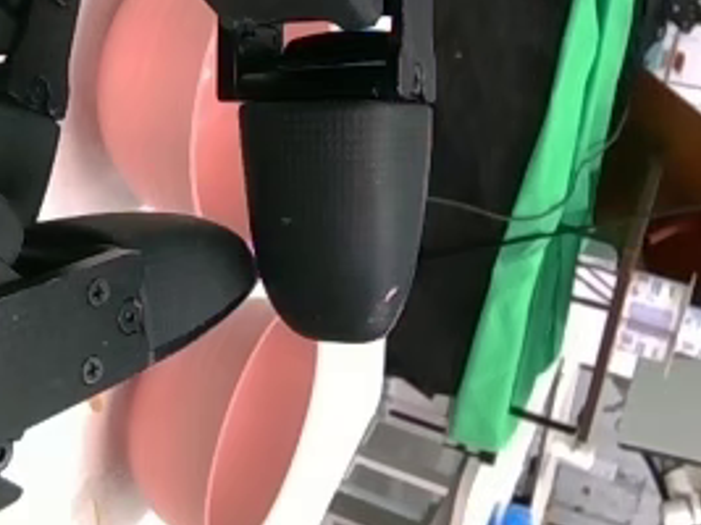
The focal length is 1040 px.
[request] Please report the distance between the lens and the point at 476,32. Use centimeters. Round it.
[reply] 93
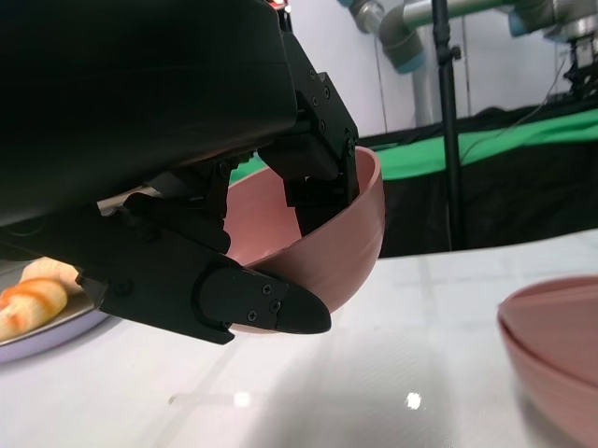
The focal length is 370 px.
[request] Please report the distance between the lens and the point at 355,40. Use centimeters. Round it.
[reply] 168
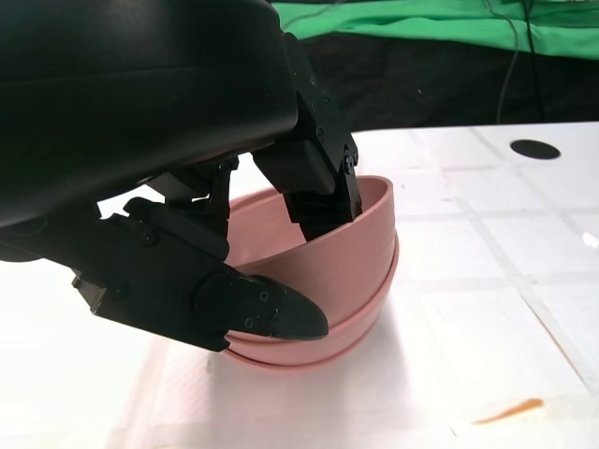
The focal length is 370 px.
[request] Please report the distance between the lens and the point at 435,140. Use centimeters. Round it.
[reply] 50
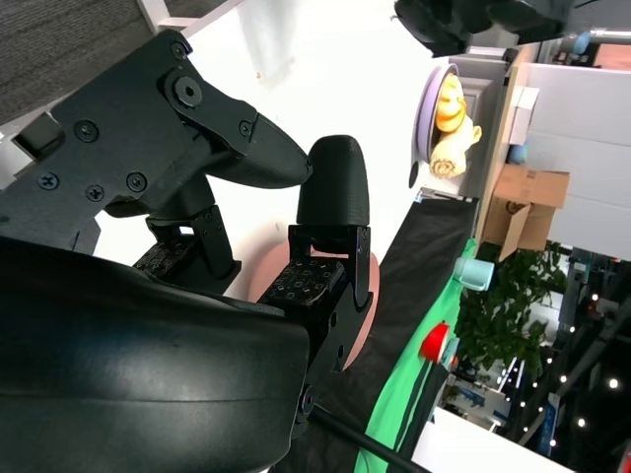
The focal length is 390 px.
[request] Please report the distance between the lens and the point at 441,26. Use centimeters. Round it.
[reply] 22
